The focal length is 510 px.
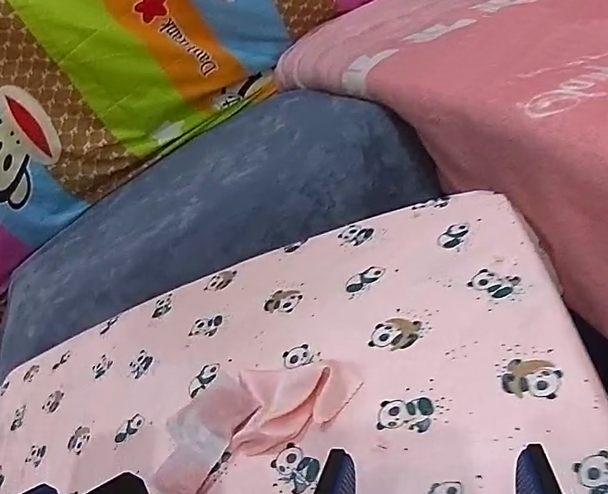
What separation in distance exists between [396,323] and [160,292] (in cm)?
40.4

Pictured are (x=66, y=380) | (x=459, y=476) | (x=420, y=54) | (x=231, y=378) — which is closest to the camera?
(x=459, y=476)

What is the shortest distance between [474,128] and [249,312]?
0.982 feet

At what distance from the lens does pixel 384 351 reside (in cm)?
32.5

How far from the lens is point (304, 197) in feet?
2.332

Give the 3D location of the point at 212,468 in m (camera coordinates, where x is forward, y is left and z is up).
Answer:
(0.304, 0.064, -0.137)

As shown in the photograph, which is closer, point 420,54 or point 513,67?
point 513,67

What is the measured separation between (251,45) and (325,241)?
0.674 meters

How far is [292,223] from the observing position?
0.713 m

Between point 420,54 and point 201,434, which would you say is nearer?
point 201,434

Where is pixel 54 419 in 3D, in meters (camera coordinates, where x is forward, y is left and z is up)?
(0.459, 0.265, -0.156)

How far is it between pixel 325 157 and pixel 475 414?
0.511 metres

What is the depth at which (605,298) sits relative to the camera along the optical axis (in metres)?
0.417

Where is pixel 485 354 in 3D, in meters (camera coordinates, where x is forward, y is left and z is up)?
(0.287, -0.108, -0.063)

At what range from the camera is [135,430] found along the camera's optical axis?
0.379 metres

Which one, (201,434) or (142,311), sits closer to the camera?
(201,434)

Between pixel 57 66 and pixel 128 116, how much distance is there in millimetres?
181

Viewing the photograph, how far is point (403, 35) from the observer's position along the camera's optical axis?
0.793 metres

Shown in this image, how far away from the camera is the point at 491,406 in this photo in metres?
0.256

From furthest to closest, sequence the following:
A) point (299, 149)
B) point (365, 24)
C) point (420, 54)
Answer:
point (365, 24)
point (299, 149)
point (420, 54)

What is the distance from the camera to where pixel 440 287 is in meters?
0.352

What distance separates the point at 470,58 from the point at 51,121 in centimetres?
72.8

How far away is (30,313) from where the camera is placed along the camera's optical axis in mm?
703
